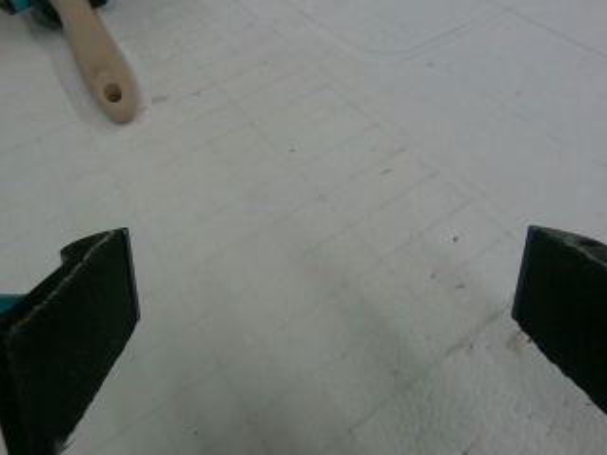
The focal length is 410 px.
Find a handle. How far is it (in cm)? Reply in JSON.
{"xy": [101, 61], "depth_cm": 21.4}
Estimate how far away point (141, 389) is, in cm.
13.6
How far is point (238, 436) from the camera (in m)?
0.13
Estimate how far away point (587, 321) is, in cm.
7.4
